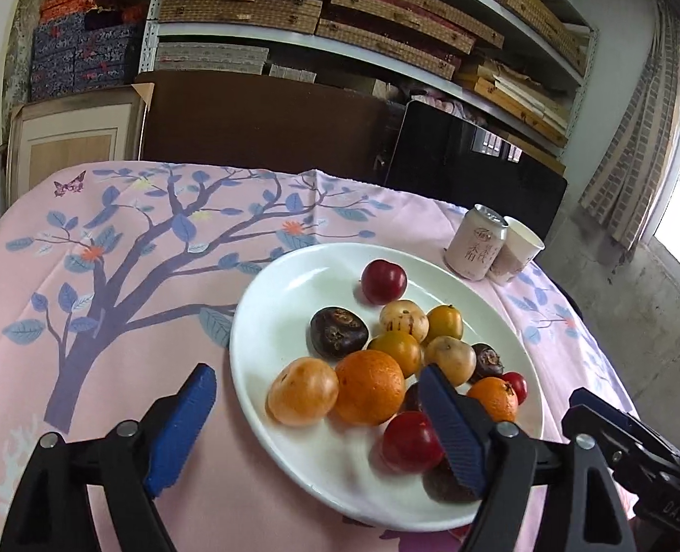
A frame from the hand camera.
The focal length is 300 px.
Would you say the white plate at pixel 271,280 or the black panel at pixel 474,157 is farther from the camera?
The black panel
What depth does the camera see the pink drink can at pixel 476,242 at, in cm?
About 35.7 cm
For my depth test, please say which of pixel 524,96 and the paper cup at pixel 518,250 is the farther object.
Pixel 524,96
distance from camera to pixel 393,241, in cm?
About 39.3 cm
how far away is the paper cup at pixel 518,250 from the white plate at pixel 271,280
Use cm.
About 32.8 cm
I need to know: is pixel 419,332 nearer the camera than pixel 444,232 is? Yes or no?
Yes
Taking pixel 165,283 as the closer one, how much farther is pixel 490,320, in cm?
About 5.6 cm
